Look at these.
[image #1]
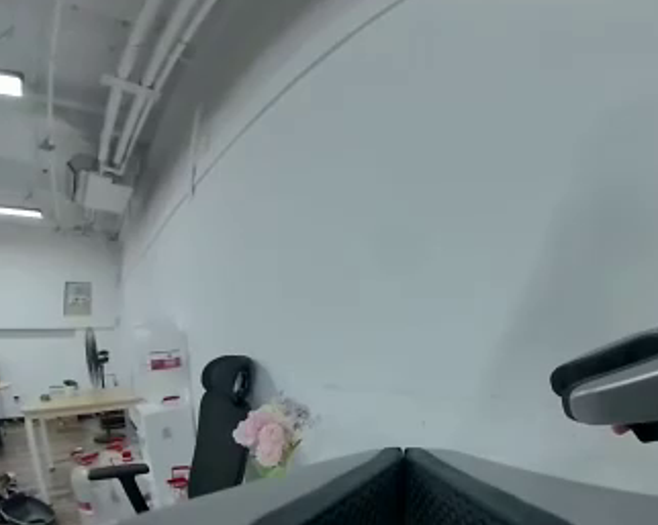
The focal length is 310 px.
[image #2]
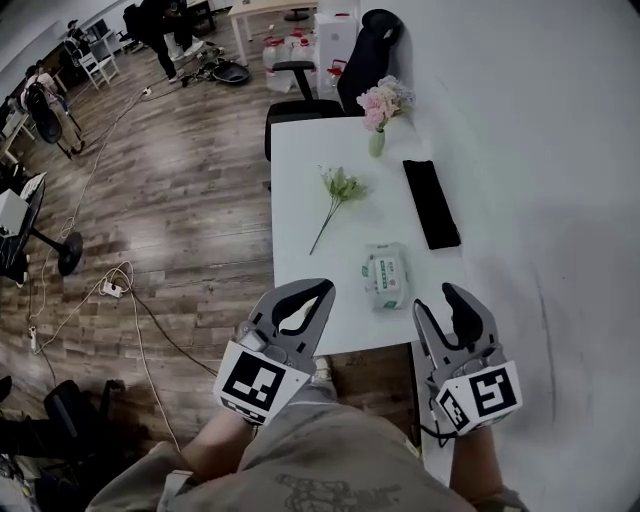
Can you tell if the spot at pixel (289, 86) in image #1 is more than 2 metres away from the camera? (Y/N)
N
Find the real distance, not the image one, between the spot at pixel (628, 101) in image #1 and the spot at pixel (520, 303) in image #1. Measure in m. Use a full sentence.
The direct distance between the spot at pixel (628, 101) in image #1 and the spot at pixel (520, 303) in image #1 works out to 0.411 metres.
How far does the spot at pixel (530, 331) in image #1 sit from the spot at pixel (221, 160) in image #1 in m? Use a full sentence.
As the crow flies, the spot at pixel (221, 160) in image #1 to the spot at pixel (530, 331) in image #1 is 1.680 metres.
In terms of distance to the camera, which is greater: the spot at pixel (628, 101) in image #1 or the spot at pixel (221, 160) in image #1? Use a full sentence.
Between the spot at pixel (628, 101) in image #1 and the spot at pixel (221, 160) in image #1, the greater distance from the camera belongs to the spot at pixel (221, 160) in image #1.
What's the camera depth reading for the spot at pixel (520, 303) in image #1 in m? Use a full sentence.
The z-distance from the camera to the spot at pixel (520, 303) in image #1 is 0.453 metres.
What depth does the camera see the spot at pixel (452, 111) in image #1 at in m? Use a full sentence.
The depth of the spot at pixel (452, 111) in image #1 is 0.617 metres.
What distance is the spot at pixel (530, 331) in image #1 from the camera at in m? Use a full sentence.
In camera coordinates, the spot at pixel (530, 331) in image #1 has a depth of 0.431 metres.
